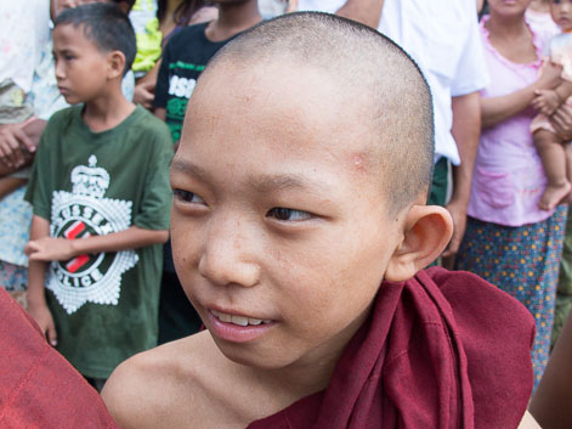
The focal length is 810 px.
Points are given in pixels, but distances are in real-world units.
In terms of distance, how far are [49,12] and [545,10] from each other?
285 cm

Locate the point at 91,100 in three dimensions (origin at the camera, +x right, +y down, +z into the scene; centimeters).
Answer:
(-68, -40, 285)

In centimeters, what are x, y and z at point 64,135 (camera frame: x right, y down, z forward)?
(-78, -28, 284)

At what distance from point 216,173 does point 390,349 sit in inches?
15.6

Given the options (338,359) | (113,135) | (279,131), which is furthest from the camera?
(113,135)

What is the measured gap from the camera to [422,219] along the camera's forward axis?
47.6 inches

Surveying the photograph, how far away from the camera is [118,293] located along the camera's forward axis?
280 cm

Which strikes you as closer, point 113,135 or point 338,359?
point 338,359

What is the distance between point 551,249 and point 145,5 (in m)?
2.48

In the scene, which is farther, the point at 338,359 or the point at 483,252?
the point at 483,252

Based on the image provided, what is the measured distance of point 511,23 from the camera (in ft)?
12.9

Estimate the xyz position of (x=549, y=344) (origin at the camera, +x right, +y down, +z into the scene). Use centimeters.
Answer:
(124, 61, 381)

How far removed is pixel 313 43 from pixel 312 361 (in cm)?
49

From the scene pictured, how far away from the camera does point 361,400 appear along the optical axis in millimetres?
1185

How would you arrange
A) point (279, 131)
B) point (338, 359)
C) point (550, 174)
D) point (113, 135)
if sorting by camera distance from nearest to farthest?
point (279, 131), point (338, 359), point (113, 135), point (550, 174)

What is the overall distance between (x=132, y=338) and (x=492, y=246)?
1666mm

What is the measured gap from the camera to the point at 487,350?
1.23 metres

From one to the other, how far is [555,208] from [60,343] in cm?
219

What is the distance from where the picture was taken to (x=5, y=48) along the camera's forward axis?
362 centimetres

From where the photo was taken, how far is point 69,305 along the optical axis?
2816 mm

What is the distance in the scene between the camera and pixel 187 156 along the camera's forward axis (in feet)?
3.59

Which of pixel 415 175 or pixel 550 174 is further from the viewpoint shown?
pixel 550 174

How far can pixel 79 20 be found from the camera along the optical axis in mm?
2812
